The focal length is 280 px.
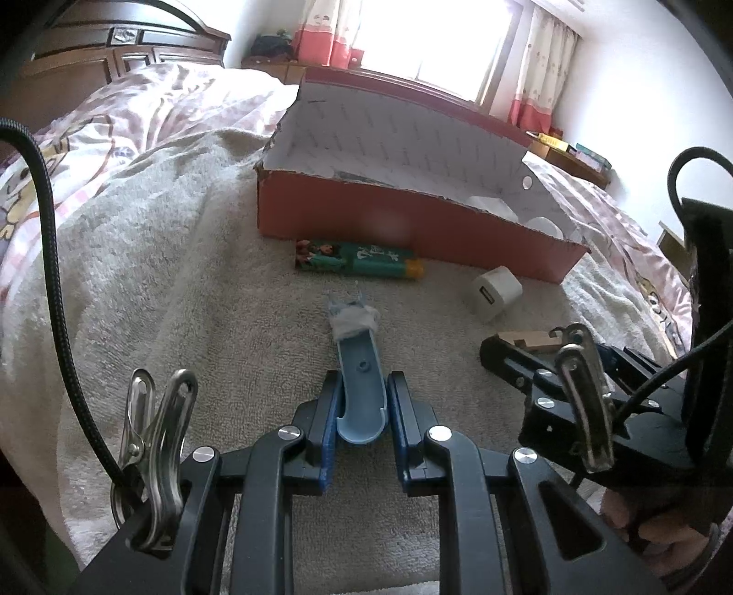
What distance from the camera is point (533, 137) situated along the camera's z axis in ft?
6.34

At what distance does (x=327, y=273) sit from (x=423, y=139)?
0.709 feet

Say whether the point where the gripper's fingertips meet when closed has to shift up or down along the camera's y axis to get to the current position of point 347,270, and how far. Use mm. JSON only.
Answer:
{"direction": "up", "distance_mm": 56}

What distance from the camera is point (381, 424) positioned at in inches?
3.82

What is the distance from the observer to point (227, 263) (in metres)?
0.14

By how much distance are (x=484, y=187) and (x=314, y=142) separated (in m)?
0.22

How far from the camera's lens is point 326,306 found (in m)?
0.15

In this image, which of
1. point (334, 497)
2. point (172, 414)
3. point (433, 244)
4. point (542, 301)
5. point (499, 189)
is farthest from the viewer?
point (499, 189)

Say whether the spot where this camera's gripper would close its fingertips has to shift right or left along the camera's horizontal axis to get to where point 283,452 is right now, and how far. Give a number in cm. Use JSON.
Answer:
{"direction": "left", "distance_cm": 2.3}

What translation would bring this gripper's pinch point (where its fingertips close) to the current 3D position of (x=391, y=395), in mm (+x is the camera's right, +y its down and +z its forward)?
(9, -2, -28)

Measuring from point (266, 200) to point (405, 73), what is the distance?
114.90 inches

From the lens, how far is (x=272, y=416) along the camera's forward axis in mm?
106

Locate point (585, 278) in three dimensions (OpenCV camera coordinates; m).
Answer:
(0.263, -0.035, 0.264)

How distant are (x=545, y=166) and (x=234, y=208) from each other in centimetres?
77.9

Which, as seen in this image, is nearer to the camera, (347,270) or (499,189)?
(347,270)

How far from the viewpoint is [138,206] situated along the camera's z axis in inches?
5.52

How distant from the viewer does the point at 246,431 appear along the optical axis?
3.86 inches

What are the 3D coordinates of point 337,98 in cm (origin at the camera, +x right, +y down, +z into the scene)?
(-3.0, -20.9, 22.3)

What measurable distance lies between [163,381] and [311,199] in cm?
12.1

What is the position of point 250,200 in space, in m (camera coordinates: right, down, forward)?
(-0.088, -0.081, 0.188)

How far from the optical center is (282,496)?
2.16 inches

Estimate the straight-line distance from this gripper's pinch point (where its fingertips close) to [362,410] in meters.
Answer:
0.03

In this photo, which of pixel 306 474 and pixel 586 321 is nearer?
pixel 306 474

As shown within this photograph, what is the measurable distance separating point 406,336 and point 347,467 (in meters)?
0.07

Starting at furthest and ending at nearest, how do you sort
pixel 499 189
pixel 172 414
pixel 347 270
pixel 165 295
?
pixel 499 189 > pixel 347 270 > pixel 165 295 > pixel 172 414

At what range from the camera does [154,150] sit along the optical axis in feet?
0.71

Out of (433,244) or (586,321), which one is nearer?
(433,244)
